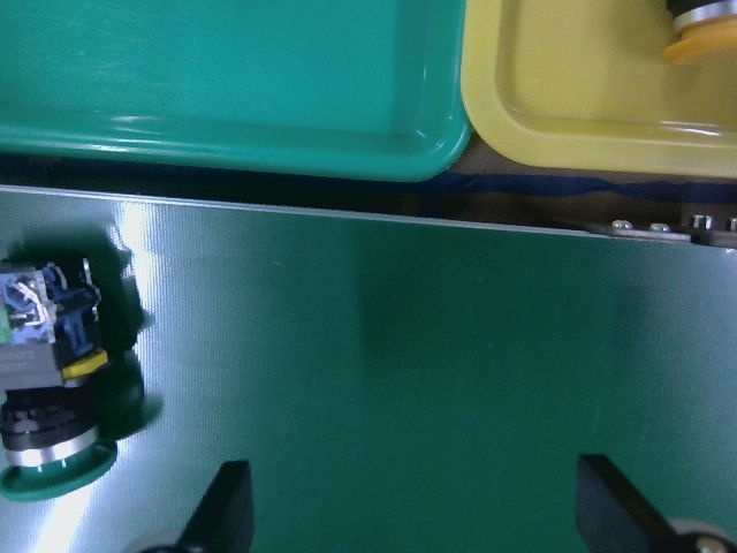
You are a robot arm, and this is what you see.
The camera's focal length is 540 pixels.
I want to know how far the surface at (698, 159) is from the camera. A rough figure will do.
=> 23 cm
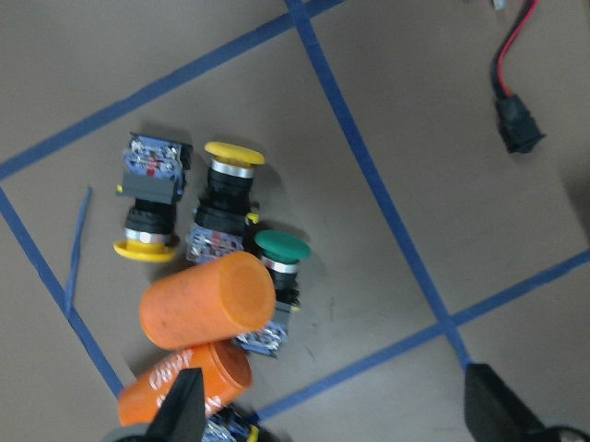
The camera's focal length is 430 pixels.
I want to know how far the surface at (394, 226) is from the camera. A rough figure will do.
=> 31 cm
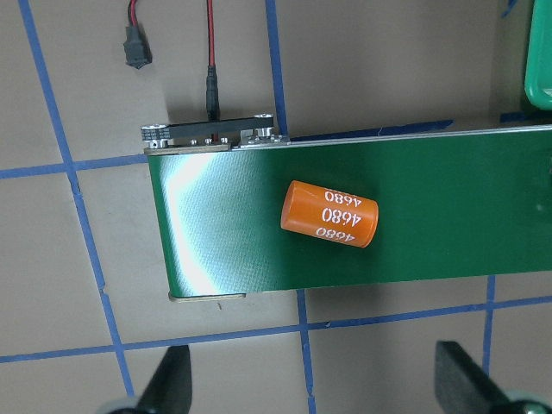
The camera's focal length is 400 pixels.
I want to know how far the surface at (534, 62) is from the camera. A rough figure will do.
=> 40 cm
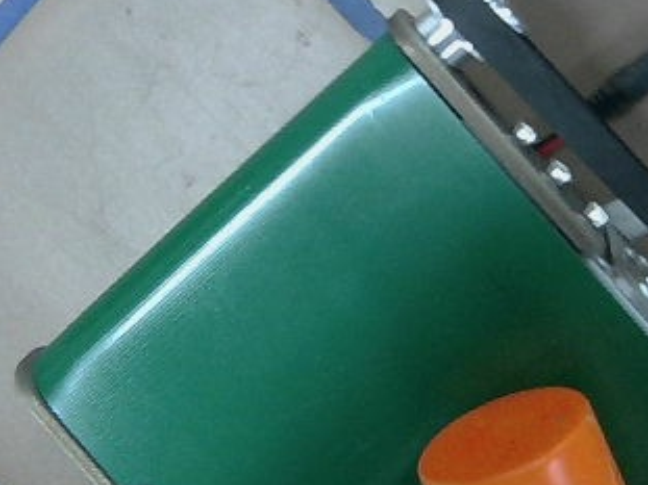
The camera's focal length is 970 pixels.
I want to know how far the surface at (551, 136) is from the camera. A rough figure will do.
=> 25 cm
